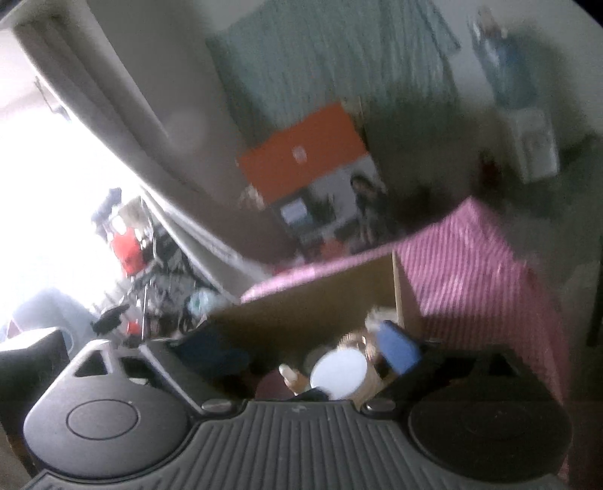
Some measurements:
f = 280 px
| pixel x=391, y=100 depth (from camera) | 1.237 m. |
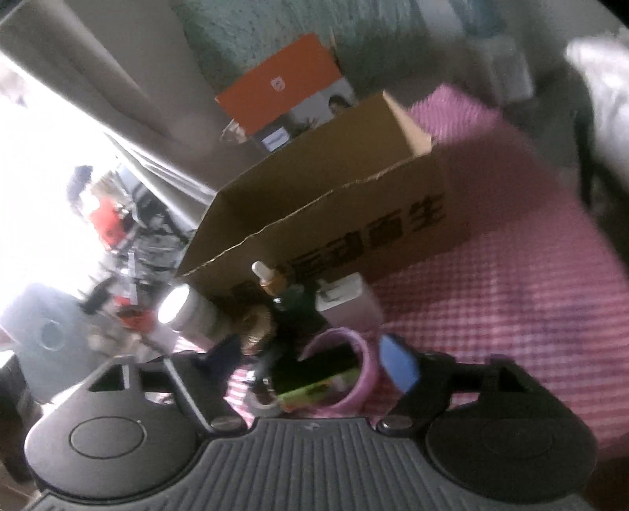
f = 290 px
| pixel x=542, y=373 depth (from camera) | 0.141 m. |
